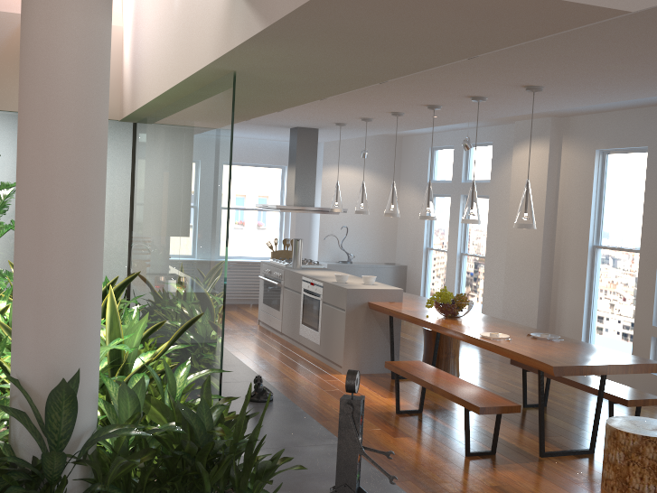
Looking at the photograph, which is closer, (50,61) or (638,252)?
(50,61)

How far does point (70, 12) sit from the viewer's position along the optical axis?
2.89 meters

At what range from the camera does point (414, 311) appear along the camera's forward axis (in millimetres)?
7240

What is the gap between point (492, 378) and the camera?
786 cm

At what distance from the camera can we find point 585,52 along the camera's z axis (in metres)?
4.32

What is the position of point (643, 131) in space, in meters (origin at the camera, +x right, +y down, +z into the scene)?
(3.02, -1.10, 7.68)

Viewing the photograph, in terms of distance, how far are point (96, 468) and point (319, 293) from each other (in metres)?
5.40

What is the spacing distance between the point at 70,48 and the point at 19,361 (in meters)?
1.17

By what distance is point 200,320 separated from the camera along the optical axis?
446 centimetres

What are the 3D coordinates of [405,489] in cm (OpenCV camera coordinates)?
(45, 142, 467)

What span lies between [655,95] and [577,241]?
10.0 feet

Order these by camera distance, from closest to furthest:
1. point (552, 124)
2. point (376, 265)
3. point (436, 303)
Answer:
point (436, 303) → point (552, 124) → point (376, 265)

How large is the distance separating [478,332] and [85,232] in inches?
152

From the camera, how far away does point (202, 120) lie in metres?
4.54

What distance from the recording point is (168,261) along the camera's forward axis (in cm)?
544

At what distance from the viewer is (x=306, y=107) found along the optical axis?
7614mm

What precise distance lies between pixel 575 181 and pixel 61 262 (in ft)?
22.2

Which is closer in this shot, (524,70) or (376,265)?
(524,70)

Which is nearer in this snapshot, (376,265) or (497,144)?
(497,144)

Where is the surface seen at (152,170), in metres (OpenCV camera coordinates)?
(-1.37, -0.59, 6.22)

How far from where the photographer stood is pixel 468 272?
10.7 m

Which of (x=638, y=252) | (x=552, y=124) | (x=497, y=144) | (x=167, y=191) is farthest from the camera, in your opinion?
(x=497, y=144)

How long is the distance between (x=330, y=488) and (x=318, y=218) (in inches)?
343
